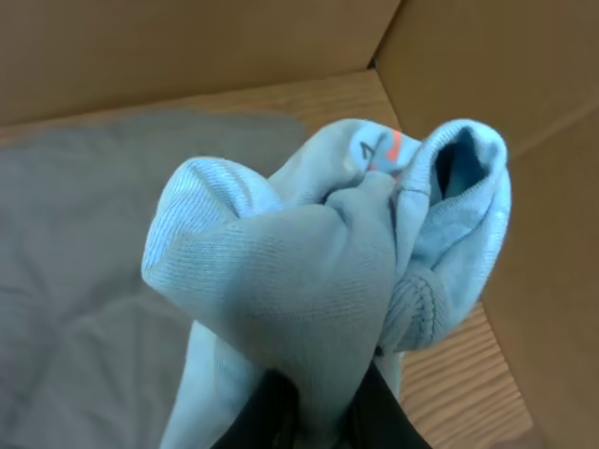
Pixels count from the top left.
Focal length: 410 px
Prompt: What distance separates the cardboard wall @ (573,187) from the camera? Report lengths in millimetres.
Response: approximately 245 mm

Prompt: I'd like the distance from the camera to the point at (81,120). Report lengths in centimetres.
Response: approximately 34.3 cm

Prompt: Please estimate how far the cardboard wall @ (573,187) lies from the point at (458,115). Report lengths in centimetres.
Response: approximately 11.0 cm

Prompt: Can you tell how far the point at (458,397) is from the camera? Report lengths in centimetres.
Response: approximately 33.3 cm

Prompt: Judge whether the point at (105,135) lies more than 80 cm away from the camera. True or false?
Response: false

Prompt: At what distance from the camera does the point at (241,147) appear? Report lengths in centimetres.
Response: approximately 36.1 cm

